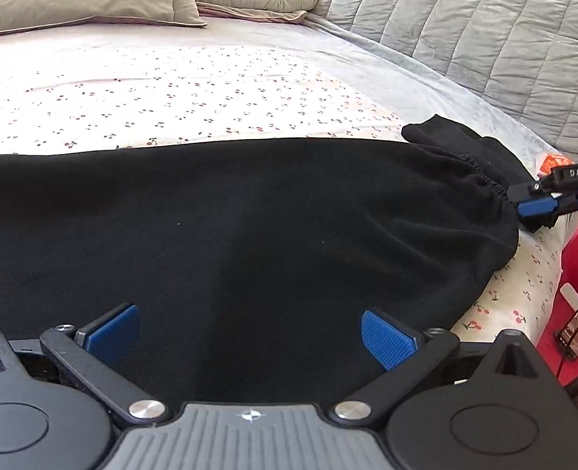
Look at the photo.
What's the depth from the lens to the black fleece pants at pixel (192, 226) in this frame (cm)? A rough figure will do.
22 centimetres
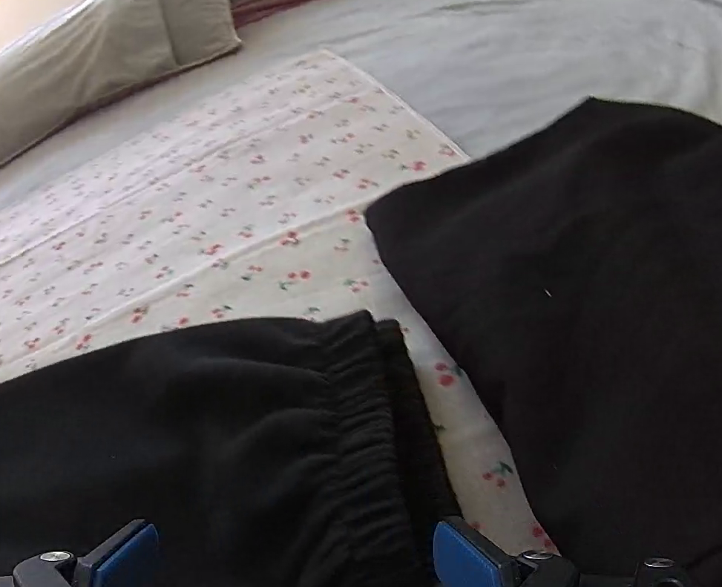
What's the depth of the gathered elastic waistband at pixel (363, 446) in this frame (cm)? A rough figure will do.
19 centimetres
